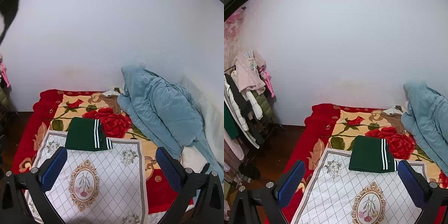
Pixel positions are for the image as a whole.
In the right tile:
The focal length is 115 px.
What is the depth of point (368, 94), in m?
1.223
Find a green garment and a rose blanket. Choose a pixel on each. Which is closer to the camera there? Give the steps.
Green garment: at (371, 156), depth: about 78.6 cm
Rose blanket: at (350, 123), depth: about 111.1 cm
Depths: 78.6 < 111.1
Closer to the camera: green garment
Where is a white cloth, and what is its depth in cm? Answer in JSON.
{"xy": [350, 202], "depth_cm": 57.2}
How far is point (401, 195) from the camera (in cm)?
59.2
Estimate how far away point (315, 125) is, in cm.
107.5
